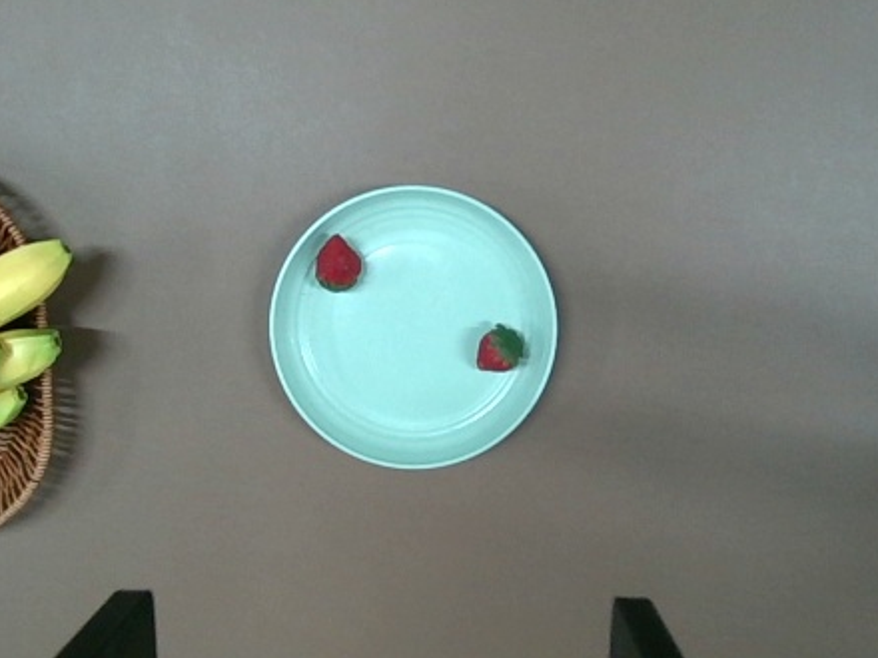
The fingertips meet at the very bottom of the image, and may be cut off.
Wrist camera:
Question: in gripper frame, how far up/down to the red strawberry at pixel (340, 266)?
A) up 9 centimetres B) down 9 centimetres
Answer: A)

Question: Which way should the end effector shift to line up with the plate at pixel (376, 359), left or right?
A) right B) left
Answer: B)

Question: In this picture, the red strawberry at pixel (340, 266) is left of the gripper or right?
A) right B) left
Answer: B)

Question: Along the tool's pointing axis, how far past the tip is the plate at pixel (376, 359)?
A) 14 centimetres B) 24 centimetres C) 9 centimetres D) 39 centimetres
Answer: D)

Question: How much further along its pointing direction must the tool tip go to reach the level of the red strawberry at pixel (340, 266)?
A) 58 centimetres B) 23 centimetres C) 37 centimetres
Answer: C)

